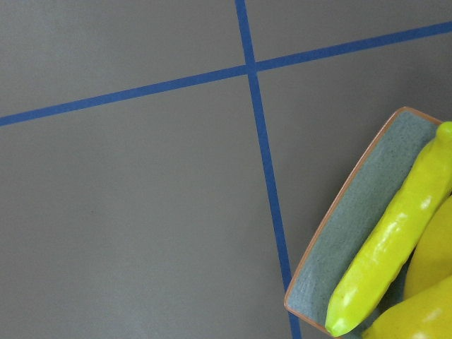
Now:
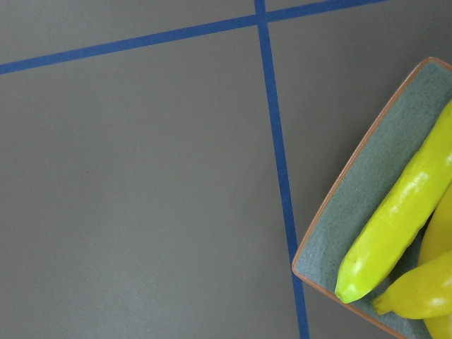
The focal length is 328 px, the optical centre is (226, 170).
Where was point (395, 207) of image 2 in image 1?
[379, 245]
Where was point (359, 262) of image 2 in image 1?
[346, 297]
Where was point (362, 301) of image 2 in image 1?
[352, 333]
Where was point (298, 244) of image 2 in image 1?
[292, 276]
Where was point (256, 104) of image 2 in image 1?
[249, 146]
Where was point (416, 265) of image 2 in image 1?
[400, 299]
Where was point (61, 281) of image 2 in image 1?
[68, 315]
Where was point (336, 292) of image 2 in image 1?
[326, 326]
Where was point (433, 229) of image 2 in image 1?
[415, 264]
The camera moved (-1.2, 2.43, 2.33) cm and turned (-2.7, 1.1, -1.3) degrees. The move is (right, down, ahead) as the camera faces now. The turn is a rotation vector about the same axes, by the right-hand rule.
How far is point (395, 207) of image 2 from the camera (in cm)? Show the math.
Same point in image 1: (379, 245)
Lens distortion: small
Without the rotation = (379, 245) rotated by (2.7, -1.1, 1.3) degrees = (368, 232)
Shift in x = 368 − 395 = -27 px
Pixels from centre = 368 − 226 = 142 px
Depth = (focal length × move right − pixels from centre × move ahead) ÷ shift = (328 × (-1.2) − 142 × 2.33) ÷ (-27) = (-393.6 − 330.86) ÷ (-27) = -724.46 ÷ (-27) = 26.8 cm
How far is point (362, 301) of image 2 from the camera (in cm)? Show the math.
Same point in image 1: (352, 333)
Lens distortion: small
Without the rotation = (352, 333) rotated by (2.7, -1.1, 1.3) degrees = (339, 316)
Shift in x = 339 − 362 = -23 px
Pixels from centre = 339 − 226 = 113 px
Depth = (focal length × move right − pixels from centre × move ahead) ÷ shift = (328 × (-1.2) − 113 × 2.33) ÷ (-23) = (-393.6 − 263.29) ÷ (-23) = -656.89 ÷ (-23) = 28.6 cm
